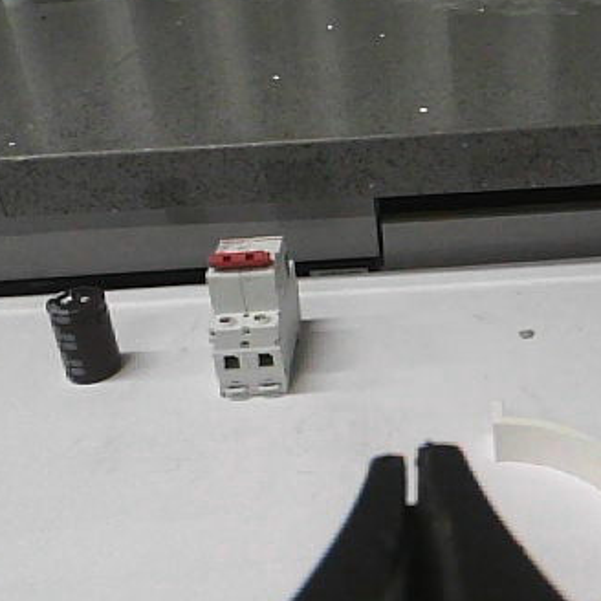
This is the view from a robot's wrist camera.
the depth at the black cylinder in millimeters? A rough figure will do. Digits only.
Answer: 477
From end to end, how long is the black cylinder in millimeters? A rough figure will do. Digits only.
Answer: 53
